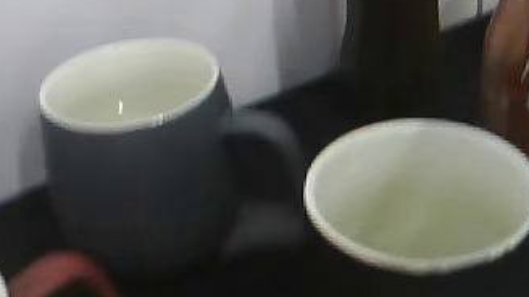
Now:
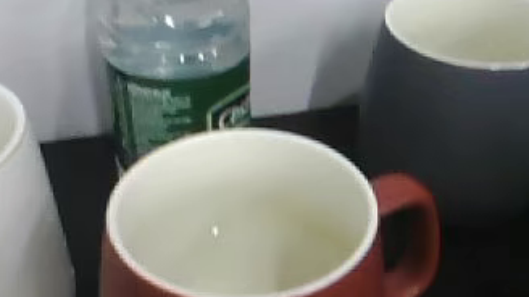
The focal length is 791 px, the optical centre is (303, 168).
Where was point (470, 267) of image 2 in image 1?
out of view
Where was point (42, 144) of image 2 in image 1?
out of view
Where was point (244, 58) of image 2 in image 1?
out of view
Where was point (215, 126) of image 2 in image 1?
out of view
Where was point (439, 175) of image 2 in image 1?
[127, 233]
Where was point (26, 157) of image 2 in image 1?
out of view
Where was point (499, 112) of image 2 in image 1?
[159, 163]
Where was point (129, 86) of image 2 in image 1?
out of view
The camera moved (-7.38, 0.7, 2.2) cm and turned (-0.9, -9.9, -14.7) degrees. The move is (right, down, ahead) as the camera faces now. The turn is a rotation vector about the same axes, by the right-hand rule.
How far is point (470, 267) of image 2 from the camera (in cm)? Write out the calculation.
Same point in image 1: out of view, so can't triangulate
Depth by eye: about 31.1 cm
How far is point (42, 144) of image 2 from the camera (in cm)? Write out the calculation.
Same point in image 1: out of view, so can't triangulate
Depth by eye: about 37.1 cm
